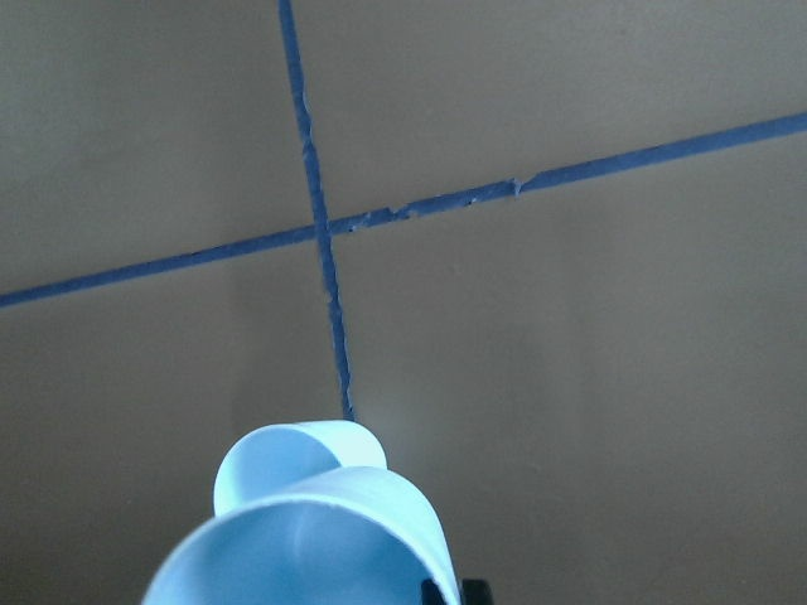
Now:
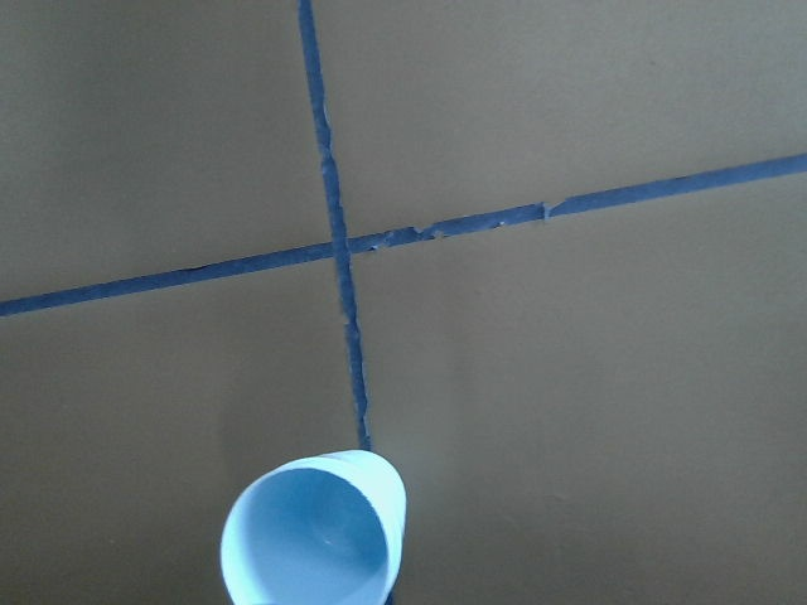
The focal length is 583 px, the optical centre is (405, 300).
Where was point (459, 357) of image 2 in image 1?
[434, 332]
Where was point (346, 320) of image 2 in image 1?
[328, 299]
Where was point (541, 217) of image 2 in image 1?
[512, 193]
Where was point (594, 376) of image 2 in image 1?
[565, 349]
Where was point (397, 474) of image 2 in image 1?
[379, 444]
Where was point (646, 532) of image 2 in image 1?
[616, 502]
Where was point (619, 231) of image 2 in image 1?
[590, 204]
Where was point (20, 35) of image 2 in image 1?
[36, 43]
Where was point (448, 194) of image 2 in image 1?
[422, 174]
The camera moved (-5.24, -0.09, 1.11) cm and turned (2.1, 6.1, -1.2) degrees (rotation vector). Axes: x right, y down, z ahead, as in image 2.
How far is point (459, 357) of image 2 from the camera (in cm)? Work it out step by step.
Same point in image 1: (434, 332)
Lens distortion: small
Without the rotation = (434, 332) rotated by (-2.1, -6.1, 1.2) degrees = (371, 353)
Parallax in x = 371 - 459 = -88 px
Pixels from centre = 371 - 405 = -34 px
Depth = (focal length * move right - pixels from centre * move ahead) / parallax = (583 * (-5.24) - (-34) * 1.11) / (-88) = (-3054.92 - (-37.74)) / (-88) = -3017.18 / (-88) = 34.3 cm
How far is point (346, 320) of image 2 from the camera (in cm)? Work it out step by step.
Same point in image 1: (328, 299)
Lens distortion: small
Without the rotation = (328, 299) rotated by (-2.1, -6.1, 1.2) degrees = (263, 318)
Parallax in x = 263 - 346 = -83 px
Pixels from centre = 263 - 405 = -142 px
Depth = (focal length * move right - pixels from centre * move ahead) / parallax = (583 * (-5.24) - (-142) * 1.11) / (-83) = (-3054.92 - (-157.62)) / (-83) = -2897.3 / (-83) = 34.9 cm
